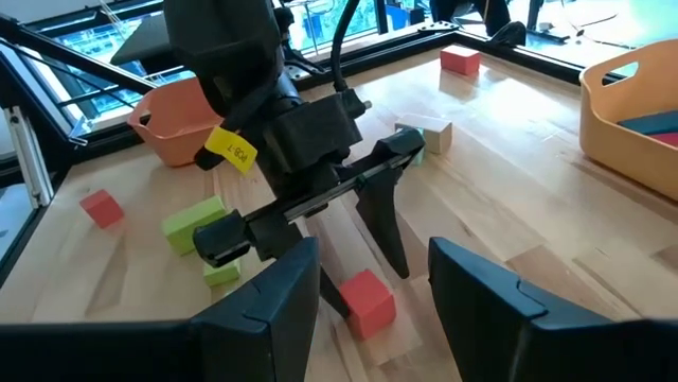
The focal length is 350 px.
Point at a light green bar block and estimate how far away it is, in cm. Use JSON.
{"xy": [196, 216], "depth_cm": 33.7}
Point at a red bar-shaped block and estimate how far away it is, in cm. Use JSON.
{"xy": [460, 58], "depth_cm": 54.2}
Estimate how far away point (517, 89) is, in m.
0.48
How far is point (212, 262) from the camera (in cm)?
21.8
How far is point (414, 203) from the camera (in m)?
0.34
